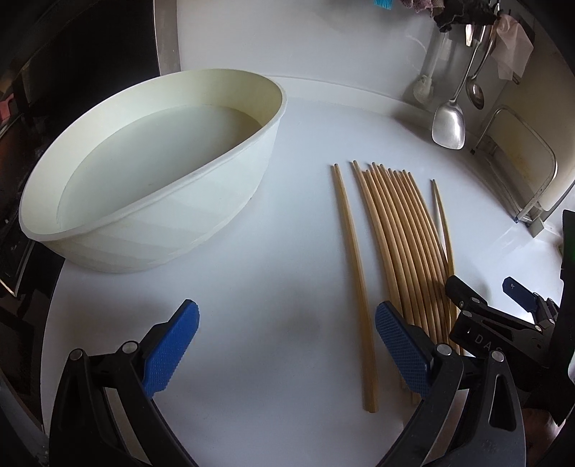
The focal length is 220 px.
Would the surface at (222, 333) be more than 70 millimetres from the camera in this shot? True or false?
Answer: True
Would the surface at (437, 138) be more than 600 millimetres from the camera in this shot? True or false?
Answer: False
Would the surface at (180, 404) be more than 200 millimetres from the camera in this shot? True or false?
Answer: False
